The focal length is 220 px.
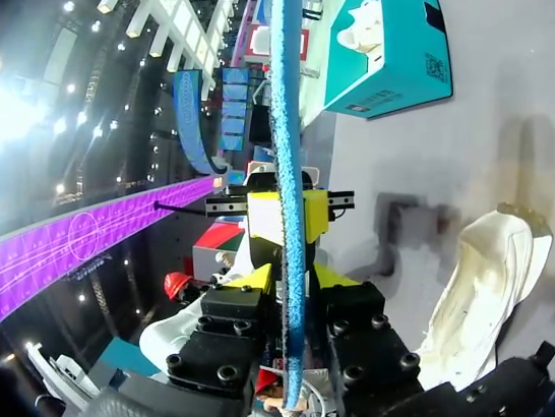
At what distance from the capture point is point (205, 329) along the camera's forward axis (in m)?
0.074

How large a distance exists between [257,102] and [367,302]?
314.73 inches

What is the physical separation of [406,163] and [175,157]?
8520 millimetres

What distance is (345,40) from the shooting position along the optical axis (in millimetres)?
426

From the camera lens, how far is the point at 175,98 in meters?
6.173

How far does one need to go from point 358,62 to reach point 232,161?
24.705 ft

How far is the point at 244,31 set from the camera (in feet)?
18.778

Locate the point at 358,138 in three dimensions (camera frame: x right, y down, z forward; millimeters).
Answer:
(262, -224, 640)

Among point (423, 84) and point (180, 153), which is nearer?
point (423, 84)

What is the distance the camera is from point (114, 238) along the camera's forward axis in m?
5.414

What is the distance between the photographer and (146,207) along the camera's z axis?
6739 mm

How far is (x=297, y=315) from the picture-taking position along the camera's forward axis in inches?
2.96

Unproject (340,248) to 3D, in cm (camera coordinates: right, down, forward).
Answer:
(22.4, 14.8, 74.9)

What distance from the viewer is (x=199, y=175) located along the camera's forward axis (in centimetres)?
822.3

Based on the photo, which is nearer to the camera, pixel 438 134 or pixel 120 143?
pixel 438 134

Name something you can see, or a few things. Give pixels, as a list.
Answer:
- insole [287,75]

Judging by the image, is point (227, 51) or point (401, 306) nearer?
point (401, 306)

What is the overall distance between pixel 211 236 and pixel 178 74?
218.46 inches
